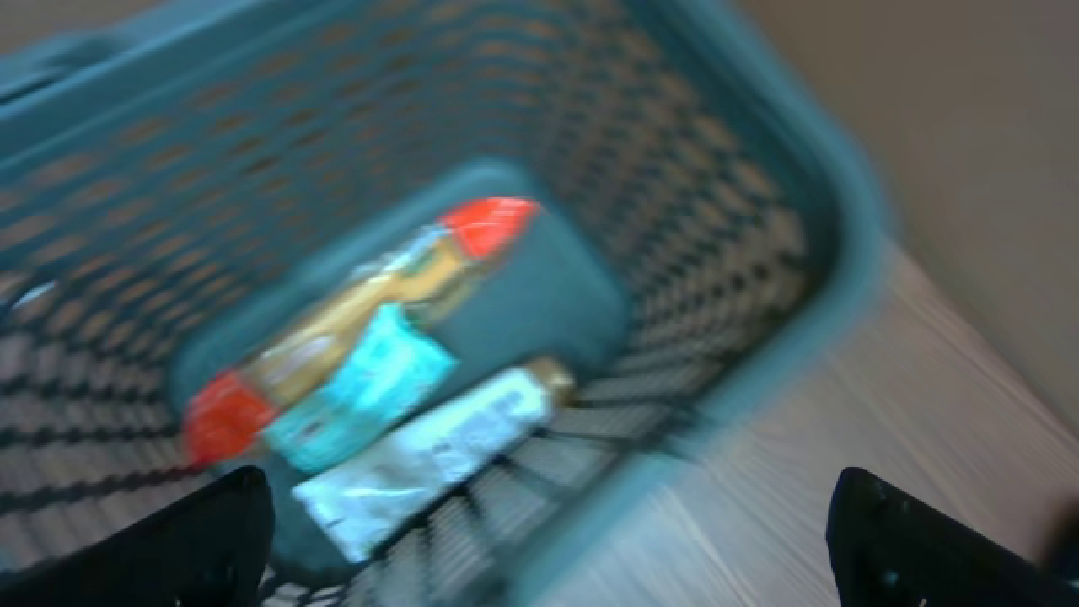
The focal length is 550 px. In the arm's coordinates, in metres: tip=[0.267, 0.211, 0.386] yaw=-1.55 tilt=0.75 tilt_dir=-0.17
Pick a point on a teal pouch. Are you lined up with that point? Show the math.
Teal pouch: at (395, 368)
Going straight down, the gripper lands at: (463, 471)
Gap right in the image ~ -0.054 m
Gap up in the image ~ 0.075 m
Image right, in the arm's axes = (cos(yaw), sin(yaw)) = (cos(-1.55), sin(-1.55)) = (0.021, -1.000)
Image up, in the arm's axes = (-sin(yaw), cos(yaw)) = (1.000, 0.021)
Move = gap right * image right + gap up * image up = -0.054 * (0.021, -1.000) + 0.075 * (1.000, 0.021) = (0.074, 0.056) m
Target = tip + move = (0.267, 0.211) + (0.074, 0.056) = (0.341, 0.267) m
Distance to move = sqrt(0.074**2 + 0.056**2) = 0.093 m
Lined up (within 0.02 m)? 0.093 >= 0.02, so no
